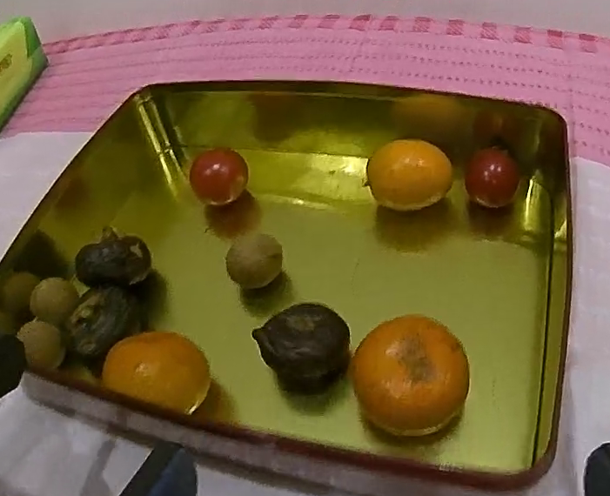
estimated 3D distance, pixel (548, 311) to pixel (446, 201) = 0.079 m
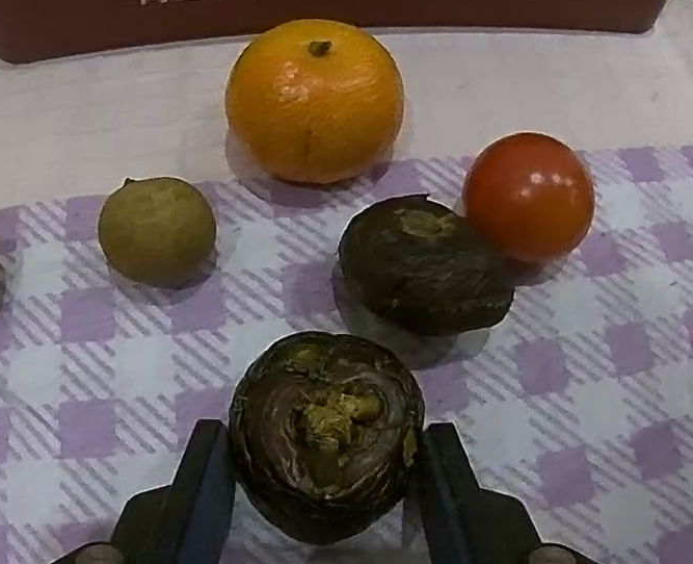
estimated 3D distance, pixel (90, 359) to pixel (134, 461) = 0.025 m
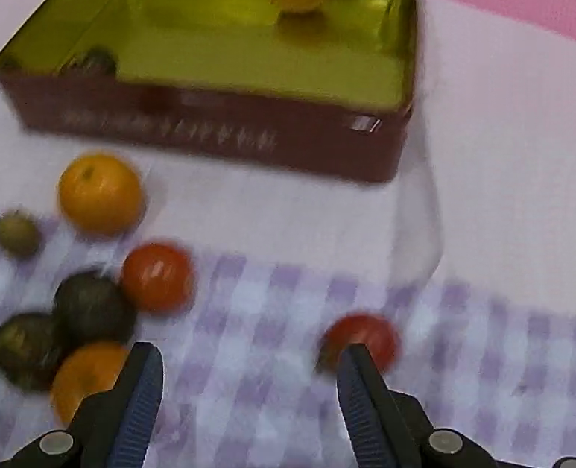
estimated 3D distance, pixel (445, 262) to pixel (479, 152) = 0.080 m
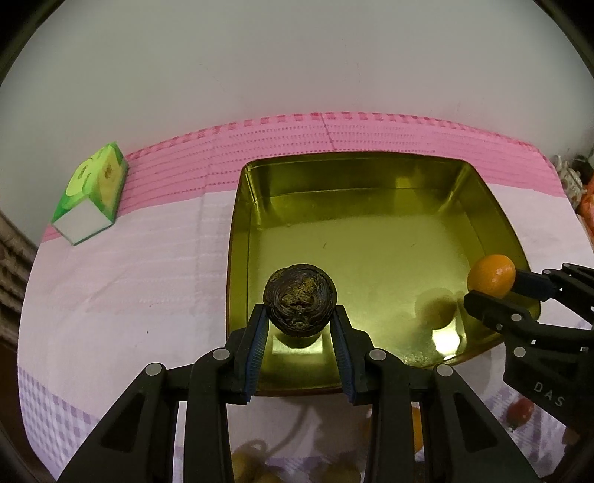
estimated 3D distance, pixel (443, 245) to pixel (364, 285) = 0.094 m
